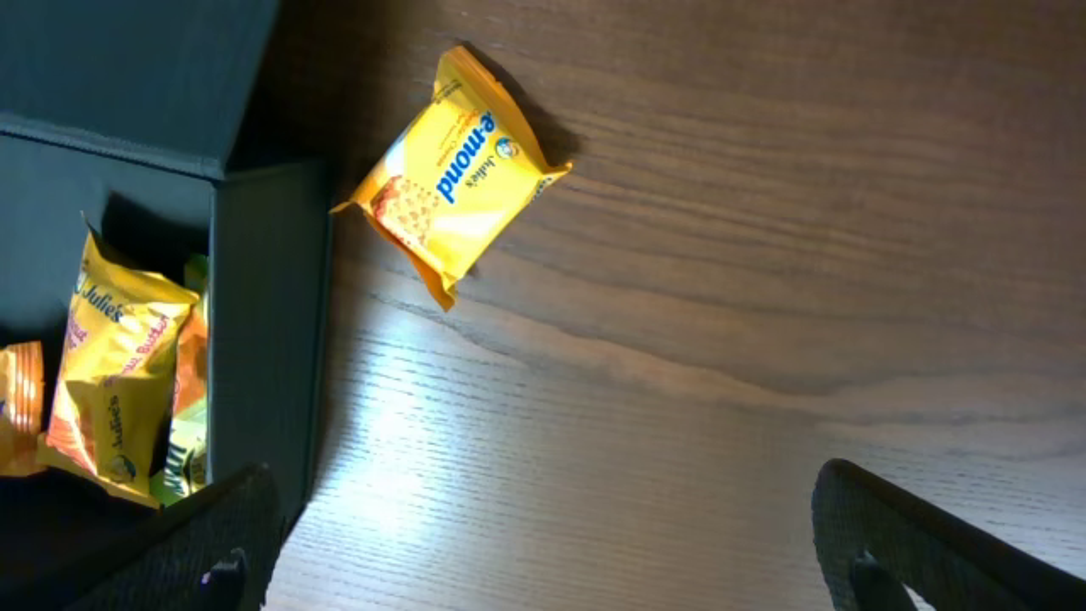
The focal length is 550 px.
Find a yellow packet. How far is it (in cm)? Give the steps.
Location: (462, 172)
Edge pixels: (393, 242), (514, 103)
Apparent size = sqrt((514 - 393)**2 + (242 - 103)**2) = 184 px
Actual size ~ 6.8 cm
Depth = focal length * actual size / apparent size = 550 * 6.8 / 184 = 20.3 cm
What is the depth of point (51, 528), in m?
0.235
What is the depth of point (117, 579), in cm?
6.2
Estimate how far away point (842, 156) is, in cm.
21.4
